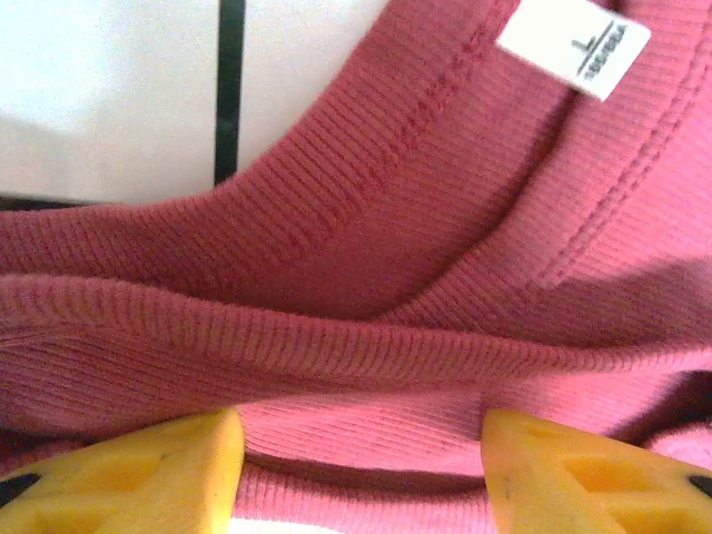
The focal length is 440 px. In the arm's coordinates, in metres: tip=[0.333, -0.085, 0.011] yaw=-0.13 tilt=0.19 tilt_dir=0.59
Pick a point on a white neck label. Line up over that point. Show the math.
White neck label: at (573, 45)
Where the gripper would land: (360, 428)
Offset right in the picture ≈ 0.036 m
Offset up in the picture ≈ 0.075 m
Picture right, in the arm's axes = (cos(yaw), sin(yaw)) = (cos(-0.13), sin(-0.13)) = (0.992, -0.130)
Picture up, in the arm's axes = (-sin(yaw), cos(yaw)) = (0.130, 0.992)
Move = offset right · picture right + offset up · picture up = 0.036 · (0.992, -0.130) + 0.075 · (0.130, 0.992) = (0.045, 0.070) m
Target = tip + move = (0.333, -0.085) + (0.045, 0.070) = (0.378, -0.015) m
Length of the move = √(0.045² + 0.070²) = 0.083 m
Lined up to begin with (within 0.02 m)? 0.083 ≥ 0.02, so no
